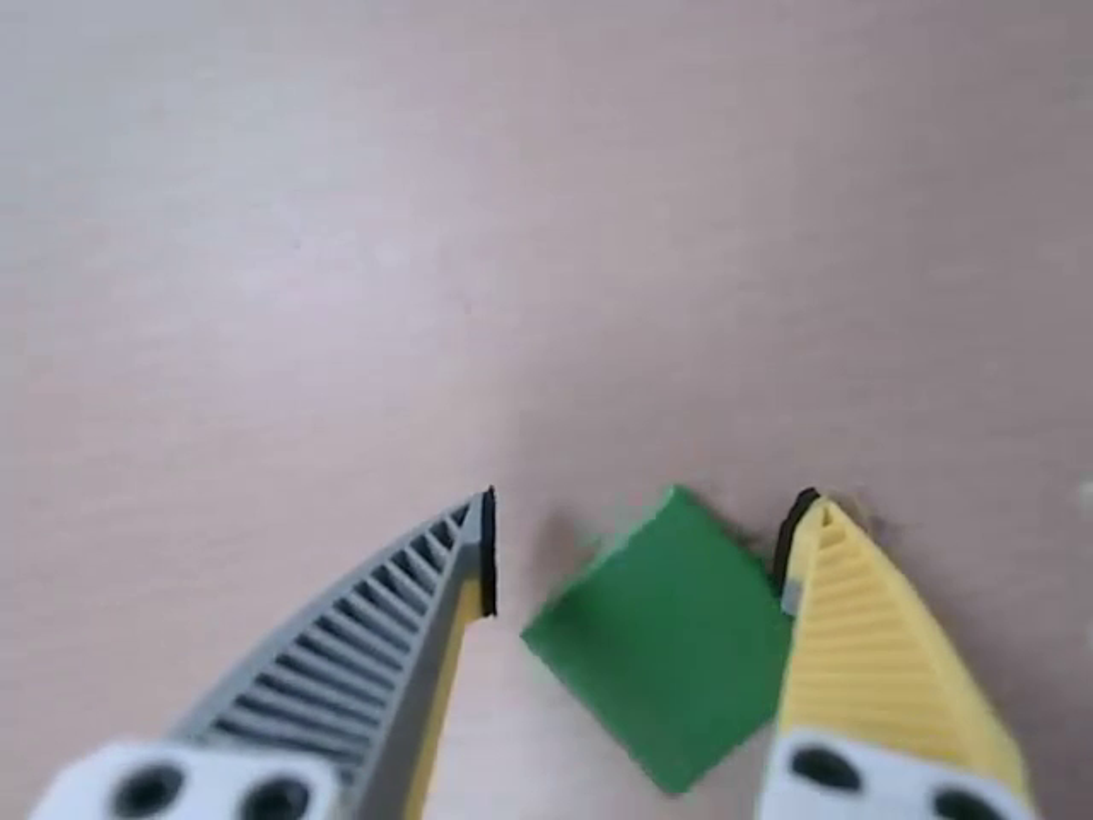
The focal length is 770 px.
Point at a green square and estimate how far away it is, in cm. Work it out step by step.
Position in the image: (666, 658)
Edge pixels: (604, 557), (758, 728)
Span in pixels = √((758 − 604)² + (728 − 557)²) = 230 px
Actual span ≈ 3.8 cm
Depth = focal length × actual span / span in pixels = 770 × 3.8 / 230 = 12.7 cm
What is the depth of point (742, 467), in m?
0.144
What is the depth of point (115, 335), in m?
0.161
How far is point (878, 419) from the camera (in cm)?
13.9
